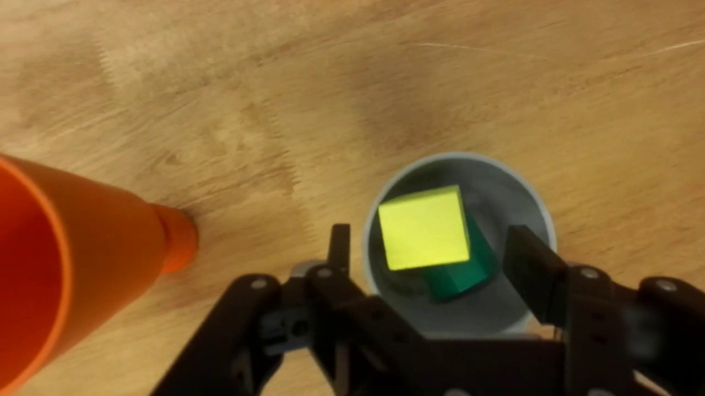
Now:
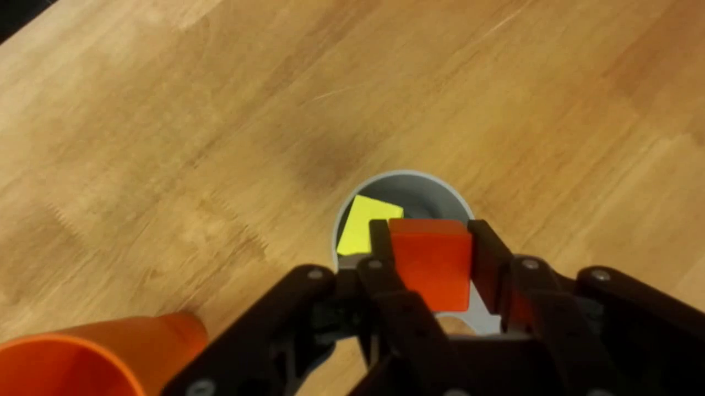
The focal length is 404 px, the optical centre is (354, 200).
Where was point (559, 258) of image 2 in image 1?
hidden
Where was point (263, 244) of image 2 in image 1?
[296, 179]
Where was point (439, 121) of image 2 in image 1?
[553, 128]
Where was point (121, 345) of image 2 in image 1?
[71, 208]
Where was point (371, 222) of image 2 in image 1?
moved
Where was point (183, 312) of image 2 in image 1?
[183, 212]
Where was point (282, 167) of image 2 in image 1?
[351, 104]
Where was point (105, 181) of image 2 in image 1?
[162, 40]
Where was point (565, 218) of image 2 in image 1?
hidden
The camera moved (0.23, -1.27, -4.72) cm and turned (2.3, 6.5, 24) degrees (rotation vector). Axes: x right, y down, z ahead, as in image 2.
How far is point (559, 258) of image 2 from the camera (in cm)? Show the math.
Same point in image 1: hidden, so can't triangulate
Depth by eye ≈ 29.9 cm
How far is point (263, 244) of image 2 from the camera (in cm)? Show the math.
Same point in image 1: (296, 179)
Lens distortion: small
Without the rotation = (296, 179) rotated by (-2.3, -6.5, -24) degrees = (249, 230)
Parallax in x = 249 − 263 = -14 px
Pixels from centre = 249 − 354 = -105 px
Depth = (focal length × move right − pixels from centre × move ahead) ÷ parallax = (404 × 0.23 − (-105) × (-4.72)) ÷ (-14) = (92.92 − 495.6) ÷ (-14) = -402.68 ÷ (-14) = 28.8 cm
